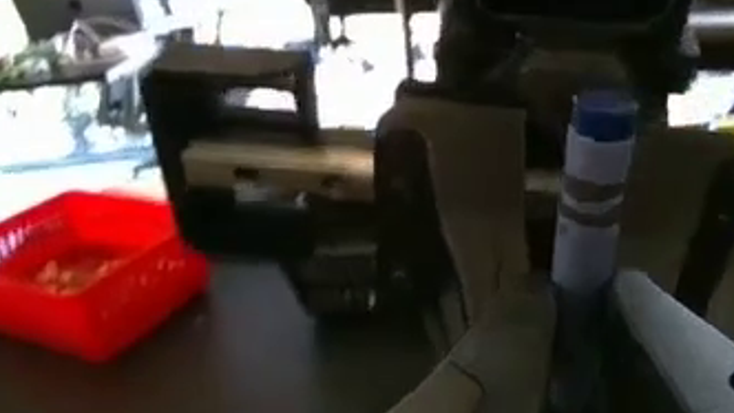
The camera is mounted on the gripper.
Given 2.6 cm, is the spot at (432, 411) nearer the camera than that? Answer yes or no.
No
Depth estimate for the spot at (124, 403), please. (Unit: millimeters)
The camera is 411 mm from the spot at (124, 403).
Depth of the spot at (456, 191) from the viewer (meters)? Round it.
Estimated at 0.14 m.
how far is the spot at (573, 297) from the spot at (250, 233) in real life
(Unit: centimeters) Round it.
Looks like 10 cm.
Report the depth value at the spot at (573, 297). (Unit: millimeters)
Roughly 92 mm.
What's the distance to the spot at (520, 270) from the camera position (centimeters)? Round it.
Looks like 13 cm.
